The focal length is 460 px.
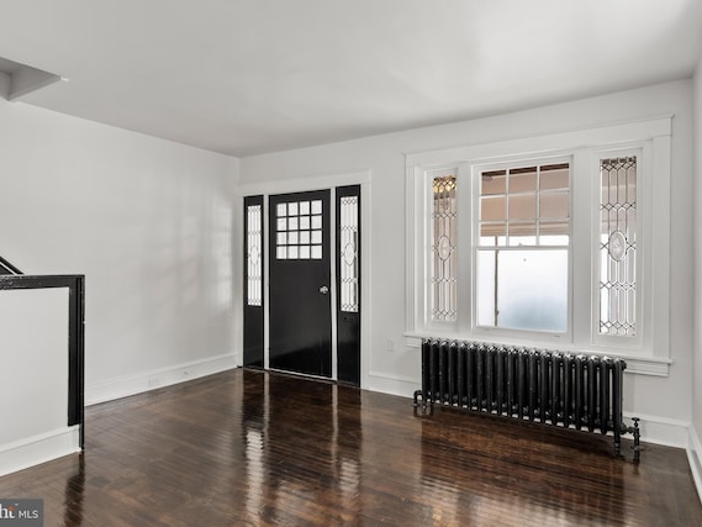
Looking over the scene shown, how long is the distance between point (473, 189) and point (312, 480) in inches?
116

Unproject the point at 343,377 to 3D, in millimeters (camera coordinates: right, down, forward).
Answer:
(-84, 1288, 5246)

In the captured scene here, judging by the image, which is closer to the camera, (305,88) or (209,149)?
(305,88)

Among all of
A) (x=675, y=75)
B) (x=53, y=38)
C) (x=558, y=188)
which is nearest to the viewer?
(x=53, y=38)

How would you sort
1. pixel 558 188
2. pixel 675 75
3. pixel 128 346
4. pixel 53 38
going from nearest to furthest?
pixel 53 38
pixel 675 75
pixel 558 188
pixel 128 346

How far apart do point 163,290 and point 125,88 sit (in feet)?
7.63

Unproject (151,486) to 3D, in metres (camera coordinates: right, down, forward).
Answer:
(-1.23, 1.37, 2.85)

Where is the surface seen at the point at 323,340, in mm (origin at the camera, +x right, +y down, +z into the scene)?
(-317, 895, 5411)

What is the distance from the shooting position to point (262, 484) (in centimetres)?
288

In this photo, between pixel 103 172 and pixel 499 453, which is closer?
pixel 499 453

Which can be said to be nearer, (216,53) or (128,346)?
(216,53)

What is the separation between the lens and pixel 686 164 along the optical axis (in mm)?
3424

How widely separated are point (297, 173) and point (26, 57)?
2949 mm

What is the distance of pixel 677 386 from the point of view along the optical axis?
3.49m

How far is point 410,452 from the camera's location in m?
3.37

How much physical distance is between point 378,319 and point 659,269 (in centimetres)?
261

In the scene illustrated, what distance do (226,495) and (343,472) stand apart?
75cm

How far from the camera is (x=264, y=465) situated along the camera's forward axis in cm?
313

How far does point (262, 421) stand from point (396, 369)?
1540mm

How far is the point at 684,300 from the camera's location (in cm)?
345

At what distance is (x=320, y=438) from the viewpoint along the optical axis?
361 cm

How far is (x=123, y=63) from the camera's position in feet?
10.4

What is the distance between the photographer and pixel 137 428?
3.83 metres
